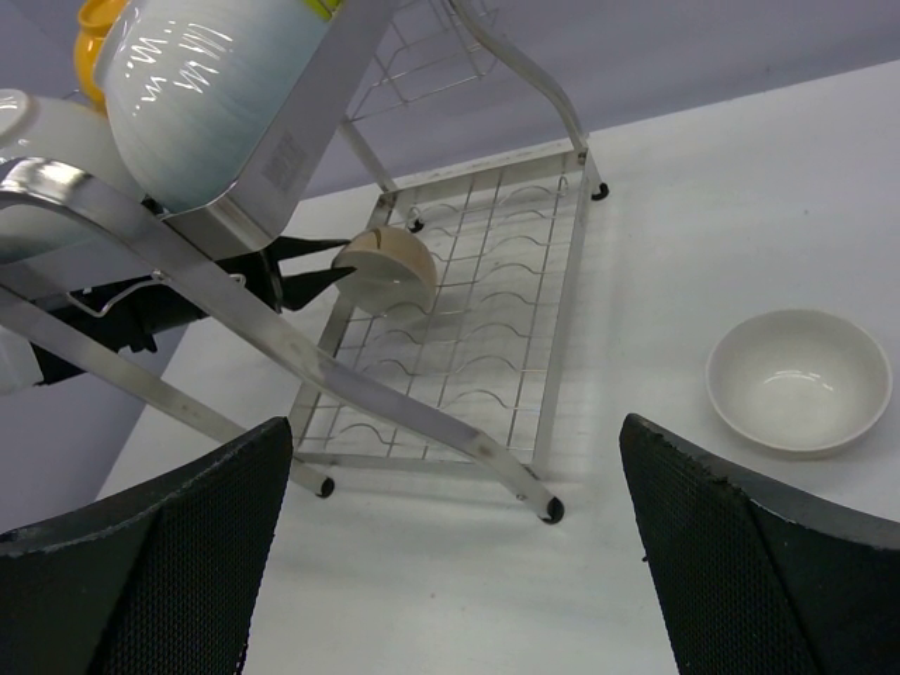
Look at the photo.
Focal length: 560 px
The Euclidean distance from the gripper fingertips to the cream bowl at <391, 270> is 0.426 m.
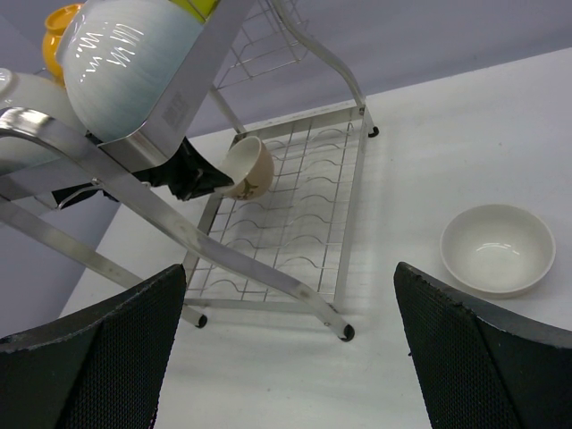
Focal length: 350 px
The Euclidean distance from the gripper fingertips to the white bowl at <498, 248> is 0.393 m.
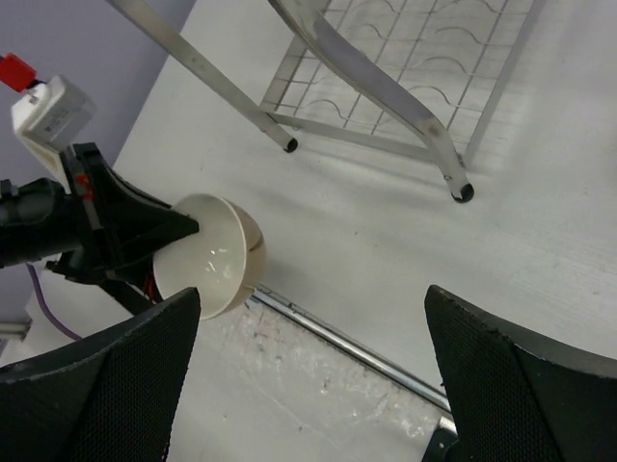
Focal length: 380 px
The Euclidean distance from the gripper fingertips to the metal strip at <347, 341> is 0.305 m.
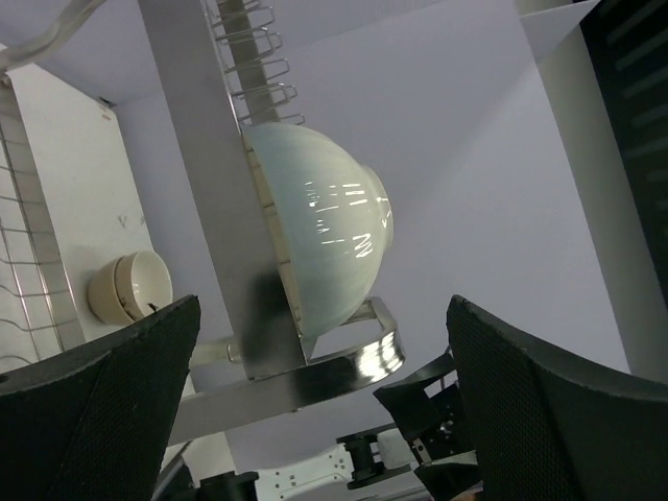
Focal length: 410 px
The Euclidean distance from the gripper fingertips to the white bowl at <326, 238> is 0.040 m.
